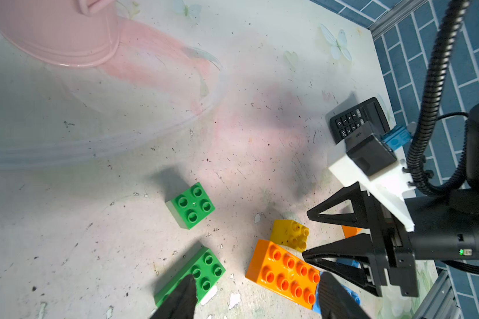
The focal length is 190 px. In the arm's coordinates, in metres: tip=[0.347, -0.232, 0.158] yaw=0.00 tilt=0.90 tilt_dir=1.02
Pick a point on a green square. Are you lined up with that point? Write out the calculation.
Green square: at (191, 204)
Spot straight below the gripper: (185, 245)
Error right in the picture ~ -0.007 m (measured in the arm's xy plane; from this camera angle, the point appears right of the landing spot)
Error up in the picture ~ 0.039 m
Picture right, in the arm's axes = (cos(yaw), sin(yaw)) = (cos(0.00), sin(0.00)) = (1.000, 0.000)
Picture up, in the arm's axes = (-sin(yaw), cos(yaw)) = (0.000, 1.000)
Move = error right * picture right + error up * picture up = -0.007 * (1.000, 0.000) + 0.039 * (0.000, 1.000) = (-0.007, 0.039) m
Goal = tip + move = (0.347, -0.232) + (-0.007, 0.039) = (0.340, -0.193) m
Distance to move = sqrt((-0.007)**2 + 0.039**2) = 0.040 m
Lined up (within 0.02 m)? 0.040 >= 0.02, so no
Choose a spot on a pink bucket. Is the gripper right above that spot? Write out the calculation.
Pink bucket: at (56, 19)
Spot straight below the gripper: (185, 245)
Error right in the picture ~ -0.122 m
Error up in the picture ~ 0.162 m
Picture right, in the arm's axes = (cos(yaw), sin(yaw)) = (cos(0.00), sin(0.00)) = (1.000, 0.000)
Picture up, in the arm's axes = (-sin(yaw), cos(yaw)) = (0.000, 1.000)
Move = error right * picture right + error up * picture up = -0.122 * (1.000, 0.000) + 0.162 * (0.000, 1.000) = (-0.122, 0.162) m
Goal = tip + move = (0.347, -0.232) + (-0.122, 0.162) = (0.225, -0.070) m
Distance to move = sqrt((-0.122)**2 + 0.162**2) = 0.203 m
Lined up (within 0.02 m)? 0.203 >= 0.02, so no
